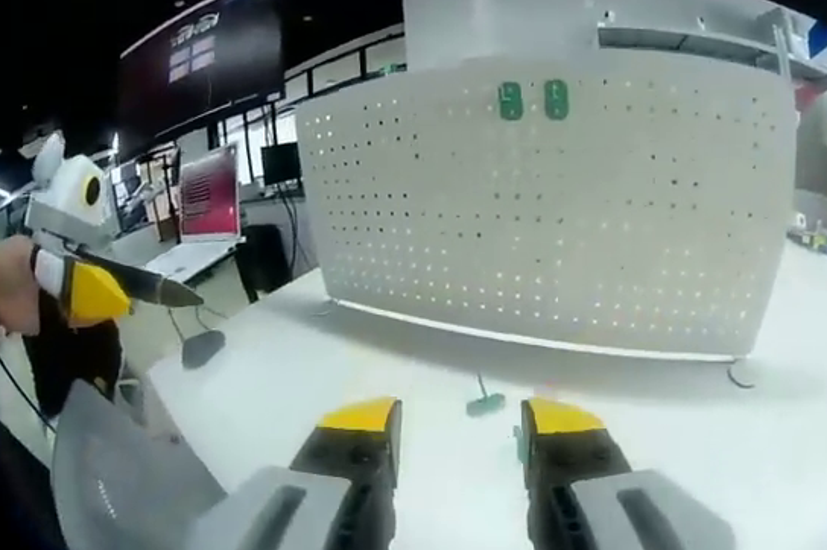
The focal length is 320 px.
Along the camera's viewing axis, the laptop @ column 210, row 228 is 68.2 centimetres out.
